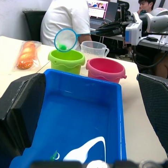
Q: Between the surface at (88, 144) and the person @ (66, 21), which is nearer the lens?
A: surface at (88, 144)
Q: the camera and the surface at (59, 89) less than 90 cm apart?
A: yes
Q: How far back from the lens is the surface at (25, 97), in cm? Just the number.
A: 6.3
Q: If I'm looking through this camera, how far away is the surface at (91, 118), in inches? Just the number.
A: 12.8
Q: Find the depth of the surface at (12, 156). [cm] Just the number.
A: 6.5
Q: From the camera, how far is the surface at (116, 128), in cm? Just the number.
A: 24.2
